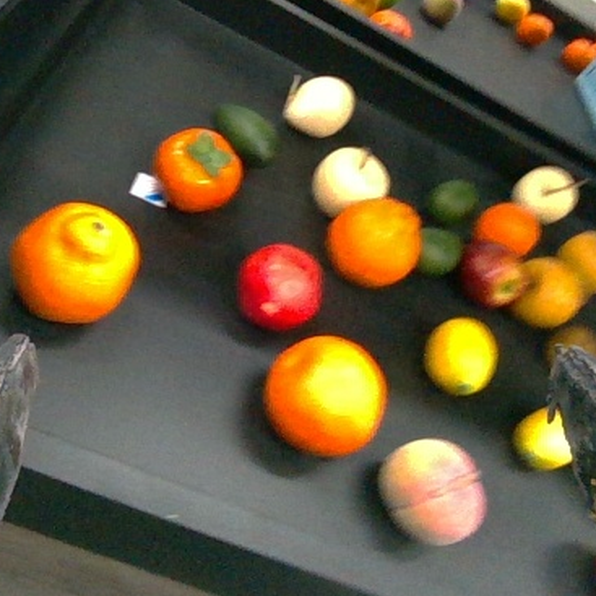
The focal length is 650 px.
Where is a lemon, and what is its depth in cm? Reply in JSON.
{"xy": [460, 356], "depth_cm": 65.3}
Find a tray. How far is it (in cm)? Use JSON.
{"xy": [294, 543], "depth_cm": 43.2}
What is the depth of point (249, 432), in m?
0.538
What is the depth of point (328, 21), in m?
1.037
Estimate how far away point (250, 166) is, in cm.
75.6
